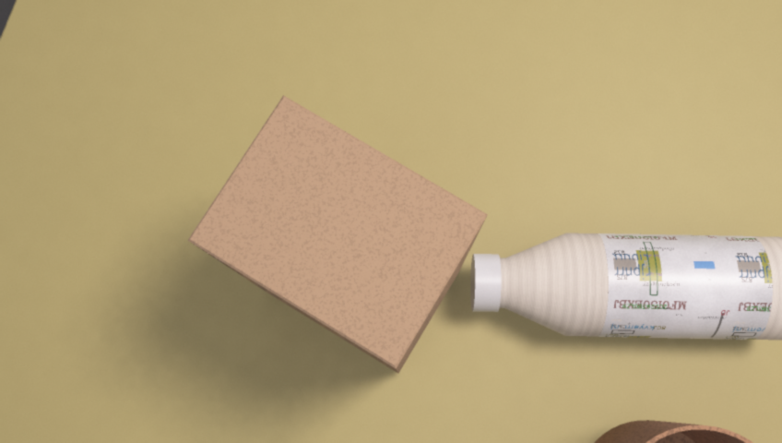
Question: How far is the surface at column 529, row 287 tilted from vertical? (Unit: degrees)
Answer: 63

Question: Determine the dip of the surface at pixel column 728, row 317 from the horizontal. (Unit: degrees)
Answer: 41

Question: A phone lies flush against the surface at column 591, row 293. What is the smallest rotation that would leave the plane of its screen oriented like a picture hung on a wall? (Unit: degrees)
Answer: 74

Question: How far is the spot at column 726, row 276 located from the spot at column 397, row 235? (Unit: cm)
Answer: 19

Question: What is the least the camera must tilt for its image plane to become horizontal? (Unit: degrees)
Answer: 11

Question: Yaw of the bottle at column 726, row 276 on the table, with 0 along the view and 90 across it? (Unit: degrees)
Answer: 84

